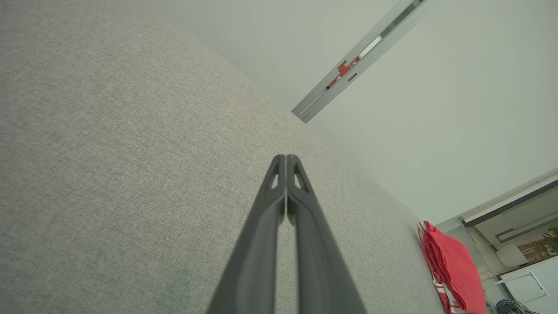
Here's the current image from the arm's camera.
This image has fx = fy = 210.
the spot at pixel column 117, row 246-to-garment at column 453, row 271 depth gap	28.8 centimeters.
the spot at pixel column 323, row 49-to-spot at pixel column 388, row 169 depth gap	25.0 centimeters.
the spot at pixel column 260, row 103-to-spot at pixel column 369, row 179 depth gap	15.4 centimeters.
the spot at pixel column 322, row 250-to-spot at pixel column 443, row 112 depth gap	68.4 centimeters.
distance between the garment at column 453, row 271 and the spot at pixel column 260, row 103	53.1 centimeters.
